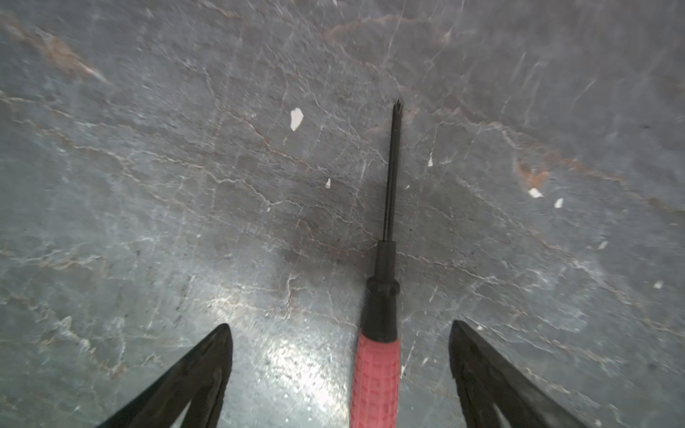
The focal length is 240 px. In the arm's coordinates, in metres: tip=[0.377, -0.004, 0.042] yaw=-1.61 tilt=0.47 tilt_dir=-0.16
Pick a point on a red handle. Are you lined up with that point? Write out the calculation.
Red handle: at (376, 363)
Going straight down, the gripper lands at: (336, 310)
Offset right in the image ≈ 0.018 m
Offset up in the image ≈ -0.016 m
Image right, in the arm's axes = (cos(yaw), sin(yaw)) = (cos(-1.61), sin(-1.61)) = (-0.039, -0.999)
Image up, in the arm's axes = (-sin(yaw), cos(yaw)) = (0.999, -0.039)
Move = offset right × image right + offset up × image up = 0.018 × (-0.039, -0.999) + (-0.016) × (0.999, -0.039) = (-0.017, -0.017) m
Goal = tip + move = (0.377, -0.004) + (-0.017, -0.017) = (0.360, -0.021) m
Length of the move = √((-0.017)² + (-0.017)²) = 0.024 m
Lined up (within 0.02 m)? 0.024 ≥ 0.02, so no
